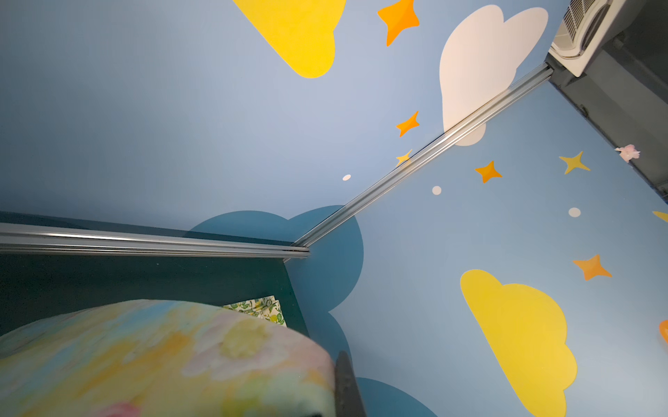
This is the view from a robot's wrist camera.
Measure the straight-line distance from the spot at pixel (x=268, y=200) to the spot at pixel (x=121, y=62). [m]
0.356 m.
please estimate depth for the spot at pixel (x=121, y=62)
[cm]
24.0 cm.
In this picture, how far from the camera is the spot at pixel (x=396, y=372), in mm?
718 mm.
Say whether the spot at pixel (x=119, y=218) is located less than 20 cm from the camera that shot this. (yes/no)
No.
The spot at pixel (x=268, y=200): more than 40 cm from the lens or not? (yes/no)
Yes.
